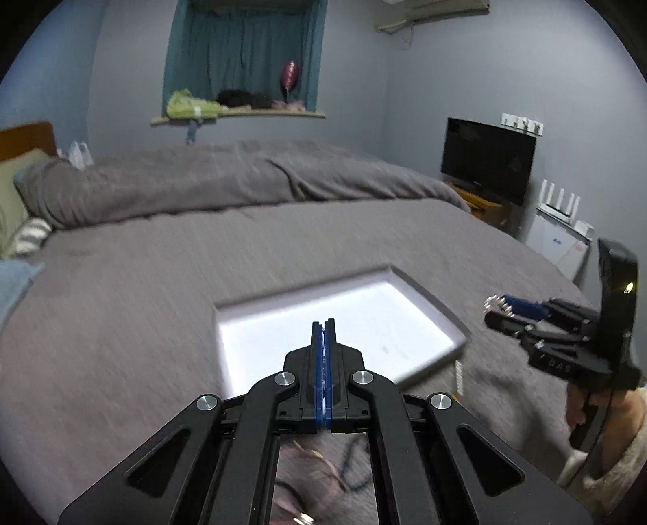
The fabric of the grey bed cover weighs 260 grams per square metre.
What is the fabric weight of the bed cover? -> The bed cover's fabric weighs 260 grams per square metre.
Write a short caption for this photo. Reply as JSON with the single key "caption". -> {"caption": "A robot gripper facing a shallow white tray on a grey bed, with a hand holding another device on the right"}
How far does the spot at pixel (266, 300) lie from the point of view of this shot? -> Around 34.5 centimeters.
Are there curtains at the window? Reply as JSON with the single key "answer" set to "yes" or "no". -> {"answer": "yes"}
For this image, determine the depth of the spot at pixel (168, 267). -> Around 42.7 centimeters.
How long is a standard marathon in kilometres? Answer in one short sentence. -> A standard marathon is 42.195 kilometres long.
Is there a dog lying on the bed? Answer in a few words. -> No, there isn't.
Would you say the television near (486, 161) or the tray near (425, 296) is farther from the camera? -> The television.
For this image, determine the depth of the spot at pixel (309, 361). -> Around 9.5 centimeters.
